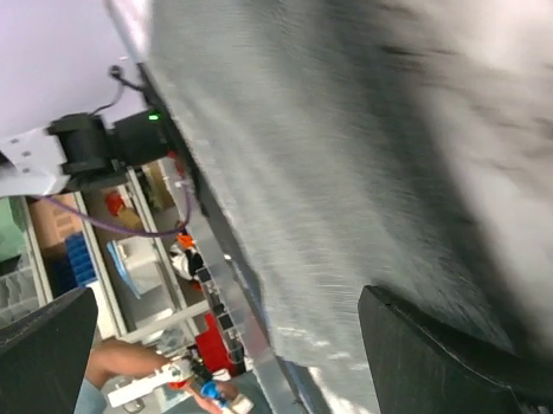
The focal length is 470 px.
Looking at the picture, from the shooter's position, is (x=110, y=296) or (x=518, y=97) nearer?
(x=518, y=97)

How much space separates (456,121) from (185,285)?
2.383m

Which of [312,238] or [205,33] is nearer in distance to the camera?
[312,238]

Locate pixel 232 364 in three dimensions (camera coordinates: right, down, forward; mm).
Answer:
(-113, 408, 1173)

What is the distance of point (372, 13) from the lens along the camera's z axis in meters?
0.104

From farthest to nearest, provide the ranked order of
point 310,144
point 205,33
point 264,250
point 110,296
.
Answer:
point 110,296, point 264,250, point 205,33, point 310,144

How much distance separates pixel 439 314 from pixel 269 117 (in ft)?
0.333

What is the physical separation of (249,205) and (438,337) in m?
0.181

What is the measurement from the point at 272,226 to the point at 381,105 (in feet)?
0.433

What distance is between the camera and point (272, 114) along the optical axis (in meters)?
0.184

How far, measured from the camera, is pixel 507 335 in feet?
0.341

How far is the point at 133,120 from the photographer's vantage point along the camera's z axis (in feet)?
1.844

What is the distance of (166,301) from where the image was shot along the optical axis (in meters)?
2.364

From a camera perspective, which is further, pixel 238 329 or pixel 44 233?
pixel 44 233

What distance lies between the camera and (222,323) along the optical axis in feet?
3.063

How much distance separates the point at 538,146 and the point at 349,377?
0.163 metres

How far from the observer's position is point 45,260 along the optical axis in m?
2.507

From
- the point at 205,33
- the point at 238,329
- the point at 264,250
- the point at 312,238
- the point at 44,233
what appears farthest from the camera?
the point at 44,233

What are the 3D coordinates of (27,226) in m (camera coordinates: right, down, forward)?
(-1.417, 0.109, 2.548)

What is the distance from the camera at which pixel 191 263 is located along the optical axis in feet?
7.758

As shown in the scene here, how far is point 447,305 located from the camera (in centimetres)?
12.0

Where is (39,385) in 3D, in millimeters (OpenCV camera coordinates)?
(-55, 42, 102)

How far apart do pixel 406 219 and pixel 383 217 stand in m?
0.011
